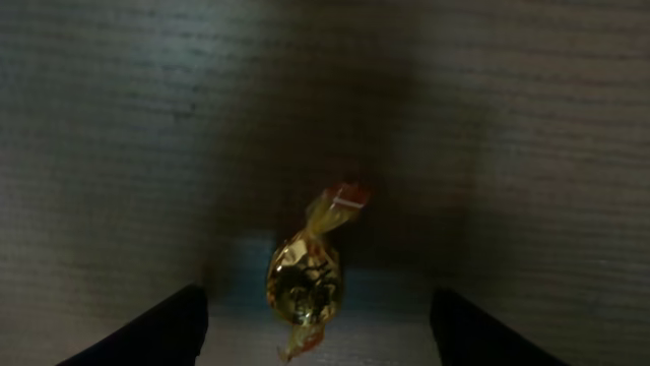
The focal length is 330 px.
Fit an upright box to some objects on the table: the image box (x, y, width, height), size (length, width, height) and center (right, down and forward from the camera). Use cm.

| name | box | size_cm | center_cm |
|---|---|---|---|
| gold wrapped candy | [266, 184, 103, 178] | [5.8, 2.0, 1.5] | [-0.5, 2.5, 9.3] |

